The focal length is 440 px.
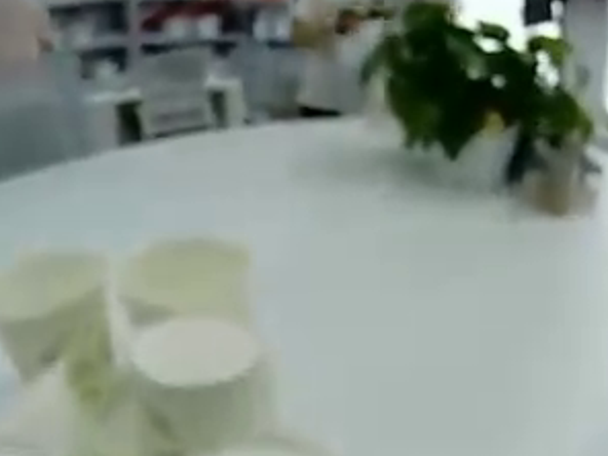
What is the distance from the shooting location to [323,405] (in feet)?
0.776

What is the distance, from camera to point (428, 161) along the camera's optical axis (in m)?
0.850

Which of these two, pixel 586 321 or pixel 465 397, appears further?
pixel 586 321

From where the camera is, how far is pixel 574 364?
0.276m

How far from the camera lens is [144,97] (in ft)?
8.313

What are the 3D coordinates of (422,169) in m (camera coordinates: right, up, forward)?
(0.214, 0.111, 0.775)

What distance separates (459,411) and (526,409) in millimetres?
49

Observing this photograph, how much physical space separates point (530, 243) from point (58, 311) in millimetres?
504

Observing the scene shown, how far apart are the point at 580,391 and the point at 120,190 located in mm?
625

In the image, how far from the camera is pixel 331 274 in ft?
1.265

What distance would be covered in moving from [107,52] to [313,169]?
468.5 cm

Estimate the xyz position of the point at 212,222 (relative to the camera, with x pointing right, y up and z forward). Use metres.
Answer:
(-0.102, 0.007, 0.490)

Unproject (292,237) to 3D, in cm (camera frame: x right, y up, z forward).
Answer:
(-1.2, -1.0, 45.8)

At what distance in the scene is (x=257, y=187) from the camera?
61.9cm

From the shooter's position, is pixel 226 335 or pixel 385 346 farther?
pixel 385 346

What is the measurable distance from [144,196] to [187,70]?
2.415 metres

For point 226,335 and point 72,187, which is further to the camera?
point 72,187

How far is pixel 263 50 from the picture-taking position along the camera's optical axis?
17.541 ft

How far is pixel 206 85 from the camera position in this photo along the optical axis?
2.770 metres

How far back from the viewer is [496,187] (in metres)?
0.705

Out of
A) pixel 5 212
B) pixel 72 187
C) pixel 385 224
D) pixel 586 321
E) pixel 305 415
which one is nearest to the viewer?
pixel 305 415

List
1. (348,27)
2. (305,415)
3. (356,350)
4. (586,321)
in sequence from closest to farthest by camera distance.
1. (305,415)
2. (356,350)
3. (586,321)
4. (348,27)

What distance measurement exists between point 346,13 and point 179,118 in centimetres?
167.7
